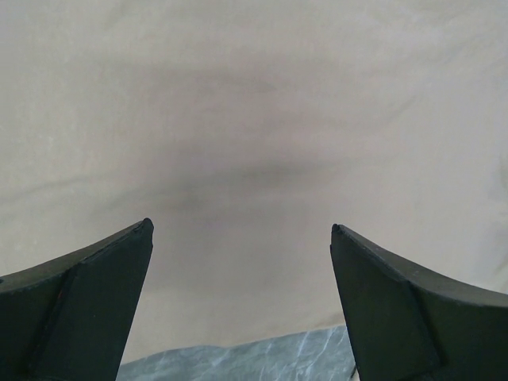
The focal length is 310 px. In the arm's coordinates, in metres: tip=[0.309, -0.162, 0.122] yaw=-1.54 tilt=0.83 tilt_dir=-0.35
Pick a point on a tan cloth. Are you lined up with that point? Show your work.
Tan cloth: pixel (249, 125)
Where the gripper would land, going straight down: (195, 197)
Gap right in the image: about 0.044 m
Gap up in the image: about 0.060 m
Image right, in the arm's axes = (cos(yaw), sin(yaw)) = (cos(-1.54), sin(-1.54)) = (0.031, -1.000)
Image up, in the arm's axes = (-sin(yaw), cos(yaw)) = (1.000, 0.031)
Move = gap right * image right + gap up * image up = 0.044 * (0.031, -1.000) + 0.060 * (1.000, 0.031) = (0.061, -0.042) m
Goal = tip + move = (0.309, -0.162) + (0.061, -0.042) = (0.370, -0.204) m
Distance to move = sqrt(0.061^2 + (-0.042)^2) = 0.074 m
Lined up (within 0.02 m)? 0.074 >= 0.02, so no
